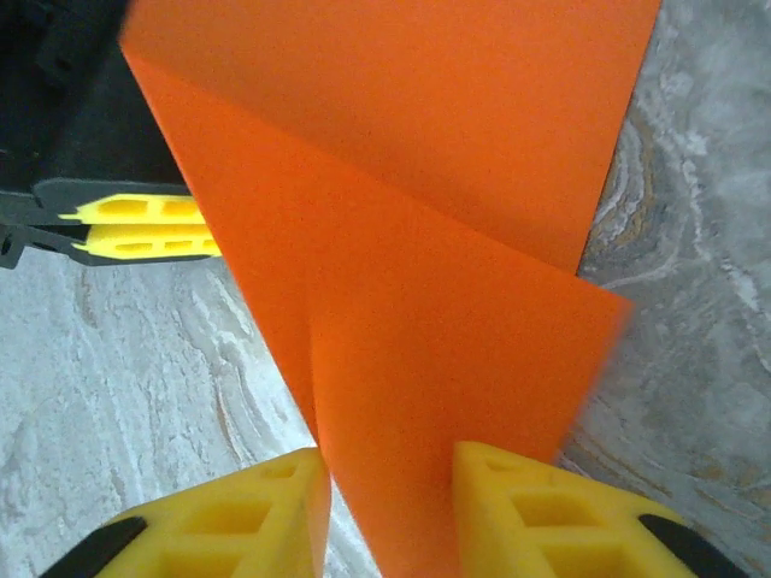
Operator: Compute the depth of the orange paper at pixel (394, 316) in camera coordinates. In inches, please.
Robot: About 4.0 inches
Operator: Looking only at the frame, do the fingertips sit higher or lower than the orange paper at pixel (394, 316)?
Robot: Lower
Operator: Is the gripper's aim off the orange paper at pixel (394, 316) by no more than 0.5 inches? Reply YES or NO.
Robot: NO
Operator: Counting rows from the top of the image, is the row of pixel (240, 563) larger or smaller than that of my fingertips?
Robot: Larger
